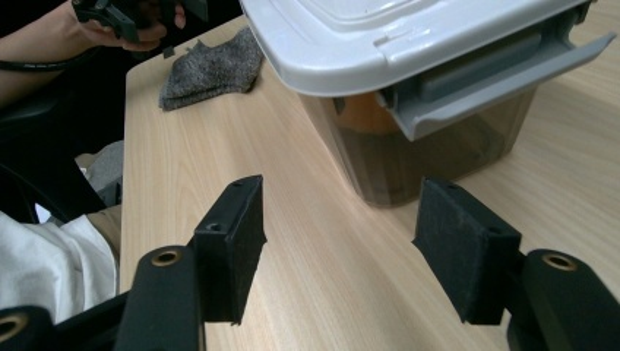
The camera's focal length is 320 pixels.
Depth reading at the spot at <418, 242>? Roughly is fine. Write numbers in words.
four inches

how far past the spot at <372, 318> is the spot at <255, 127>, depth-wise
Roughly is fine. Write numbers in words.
six inches

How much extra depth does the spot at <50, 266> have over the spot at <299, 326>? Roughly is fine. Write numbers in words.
six inches

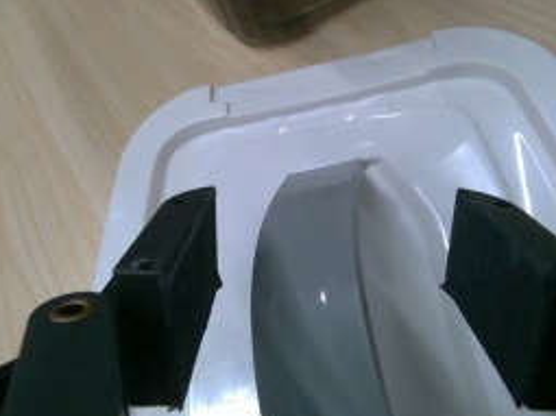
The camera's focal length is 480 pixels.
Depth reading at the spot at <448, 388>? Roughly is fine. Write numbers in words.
five inches

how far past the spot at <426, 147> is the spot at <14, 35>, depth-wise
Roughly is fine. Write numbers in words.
five inches

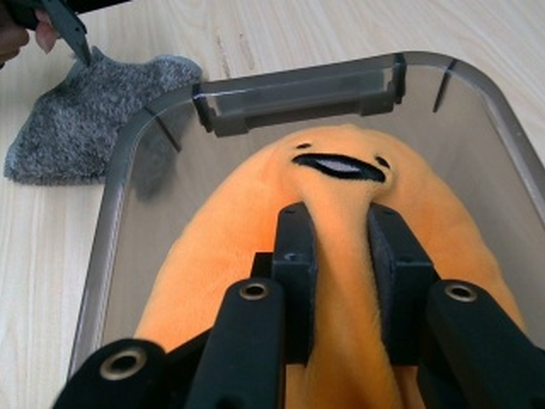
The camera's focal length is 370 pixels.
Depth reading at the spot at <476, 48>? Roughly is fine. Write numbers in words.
thirteen inches

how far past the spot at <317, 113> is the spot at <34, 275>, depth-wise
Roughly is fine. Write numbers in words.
four inches

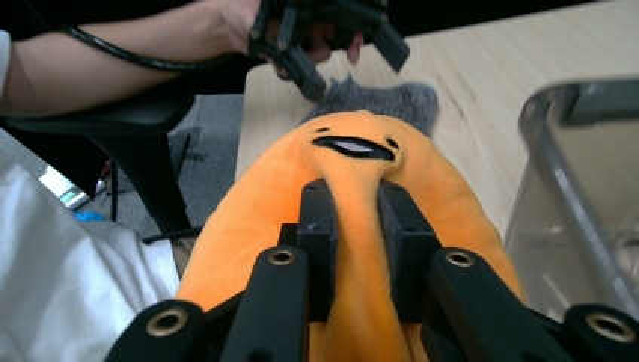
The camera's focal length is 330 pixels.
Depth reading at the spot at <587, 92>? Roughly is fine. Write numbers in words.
seven inches

